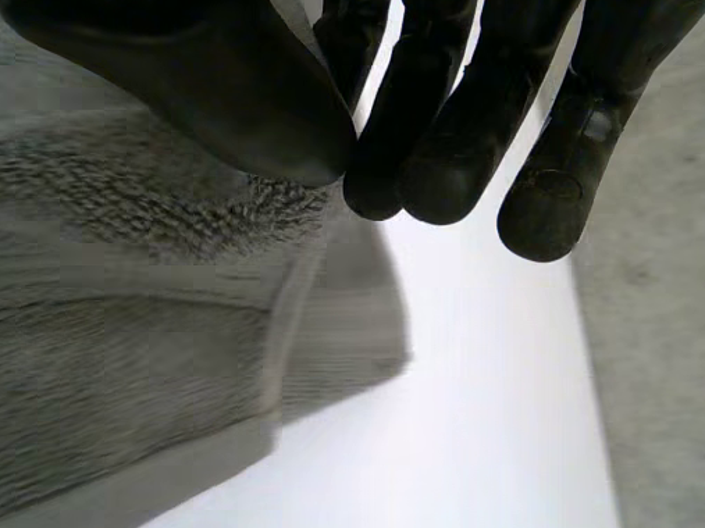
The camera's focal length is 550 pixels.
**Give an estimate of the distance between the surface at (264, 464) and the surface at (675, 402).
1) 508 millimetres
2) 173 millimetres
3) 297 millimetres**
1

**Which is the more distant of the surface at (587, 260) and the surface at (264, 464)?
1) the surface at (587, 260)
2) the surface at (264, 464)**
1

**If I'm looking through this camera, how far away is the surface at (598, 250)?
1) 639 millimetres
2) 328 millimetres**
1

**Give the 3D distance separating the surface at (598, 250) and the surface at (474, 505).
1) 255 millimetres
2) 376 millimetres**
2

